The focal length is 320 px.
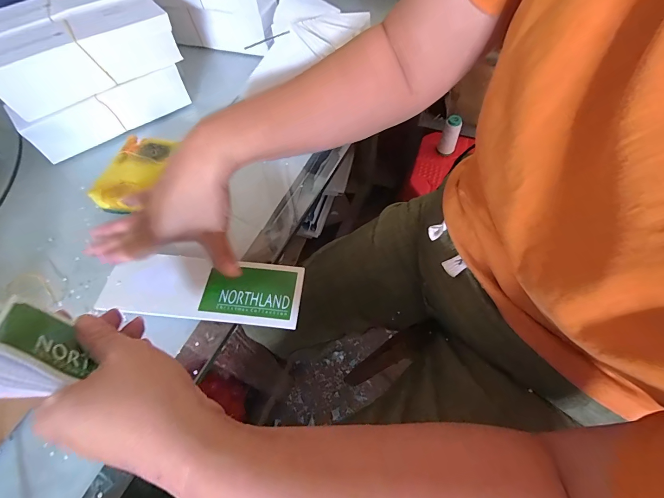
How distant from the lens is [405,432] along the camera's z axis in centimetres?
20.2

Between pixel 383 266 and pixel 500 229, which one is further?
pixel 383 266

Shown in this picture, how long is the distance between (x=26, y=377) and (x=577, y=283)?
0.282 metres

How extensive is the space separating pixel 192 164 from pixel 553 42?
245 millimetres

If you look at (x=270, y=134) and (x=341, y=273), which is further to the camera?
(x=341, y=273)

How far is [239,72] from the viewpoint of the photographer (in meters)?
0.533

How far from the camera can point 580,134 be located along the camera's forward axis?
17.5 centimetres

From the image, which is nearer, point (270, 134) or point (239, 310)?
point (270, 134)

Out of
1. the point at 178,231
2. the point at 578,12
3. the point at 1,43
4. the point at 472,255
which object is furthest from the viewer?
the point at 1,43

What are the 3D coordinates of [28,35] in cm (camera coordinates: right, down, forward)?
(-34.6, -24.3, 36.8)

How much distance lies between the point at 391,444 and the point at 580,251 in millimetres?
151

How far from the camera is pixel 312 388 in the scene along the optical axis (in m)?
1.011

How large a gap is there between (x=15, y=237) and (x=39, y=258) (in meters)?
0.034

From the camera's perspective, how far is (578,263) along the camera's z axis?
172mm

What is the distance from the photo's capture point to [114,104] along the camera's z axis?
425mm

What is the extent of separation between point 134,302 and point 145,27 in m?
0.324

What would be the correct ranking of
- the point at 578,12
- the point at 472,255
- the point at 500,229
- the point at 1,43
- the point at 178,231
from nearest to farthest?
the point at 578,12
the point at 500,229
the point at 178,231
the point at 472,255
the point at 1,43

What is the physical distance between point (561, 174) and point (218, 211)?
244 mm

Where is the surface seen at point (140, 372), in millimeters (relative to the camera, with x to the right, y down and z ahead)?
(-103, 66, 174)

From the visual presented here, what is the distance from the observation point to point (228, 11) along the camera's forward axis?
0.511 m

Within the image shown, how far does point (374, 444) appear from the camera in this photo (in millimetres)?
189

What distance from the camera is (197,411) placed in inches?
6.63

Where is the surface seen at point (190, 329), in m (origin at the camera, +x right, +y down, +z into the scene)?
(-0.142, 0.081, 0.324)
